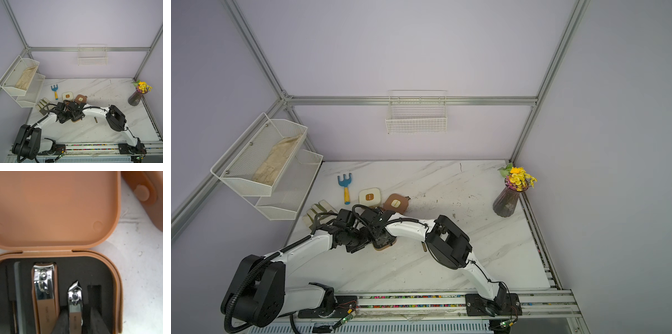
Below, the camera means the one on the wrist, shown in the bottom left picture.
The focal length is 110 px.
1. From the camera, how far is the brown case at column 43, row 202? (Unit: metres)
The brown case at column 43, row 202 sits about 0.08 metres away.
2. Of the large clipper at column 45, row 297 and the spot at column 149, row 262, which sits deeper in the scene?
It would be the spot at column 149, row 262.
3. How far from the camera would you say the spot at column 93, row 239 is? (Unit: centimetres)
It's roughly 9 centimetres from the lens.
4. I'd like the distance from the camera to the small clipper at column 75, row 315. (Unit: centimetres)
9 centimetres or so.
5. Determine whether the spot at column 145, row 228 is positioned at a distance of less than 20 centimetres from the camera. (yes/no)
Yes.
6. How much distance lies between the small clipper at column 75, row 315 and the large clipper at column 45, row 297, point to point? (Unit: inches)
Estimated: 1 inch.
